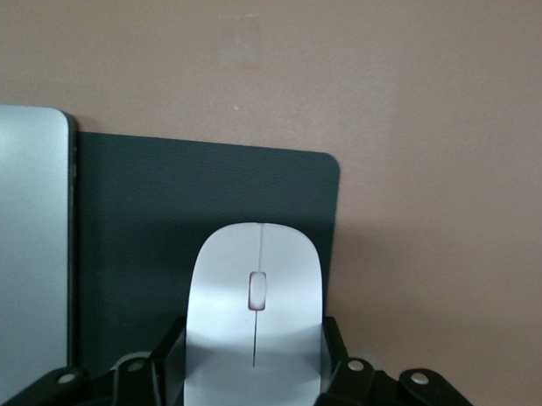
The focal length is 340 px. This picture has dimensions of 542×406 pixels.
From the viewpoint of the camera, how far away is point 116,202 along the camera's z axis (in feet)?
0.647

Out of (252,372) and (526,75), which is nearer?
(252,372)

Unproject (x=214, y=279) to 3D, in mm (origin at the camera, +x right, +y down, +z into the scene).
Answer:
(-24, 33, 146)

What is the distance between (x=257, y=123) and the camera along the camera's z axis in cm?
19.6

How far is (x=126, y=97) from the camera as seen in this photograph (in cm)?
19.5

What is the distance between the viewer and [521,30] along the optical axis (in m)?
0.193

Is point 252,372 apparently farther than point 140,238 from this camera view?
No

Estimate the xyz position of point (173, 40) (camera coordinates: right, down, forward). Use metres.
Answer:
(-0.055, -0.092, 0.193)

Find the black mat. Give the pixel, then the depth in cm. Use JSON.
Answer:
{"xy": [142, 212], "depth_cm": 19.8}

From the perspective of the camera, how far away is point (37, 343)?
0.194 metres

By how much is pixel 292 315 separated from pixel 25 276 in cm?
15.4

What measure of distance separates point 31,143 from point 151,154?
63 mm

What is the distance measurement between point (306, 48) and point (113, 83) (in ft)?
0.367

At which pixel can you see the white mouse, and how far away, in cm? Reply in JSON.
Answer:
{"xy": [255, 290], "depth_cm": 14.5}

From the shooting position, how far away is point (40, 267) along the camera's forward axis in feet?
0.625

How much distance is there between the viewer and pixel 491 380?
0.209 metres

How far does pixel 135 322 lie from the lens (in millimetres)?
202

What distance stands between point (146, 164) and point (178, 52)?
0.066 m
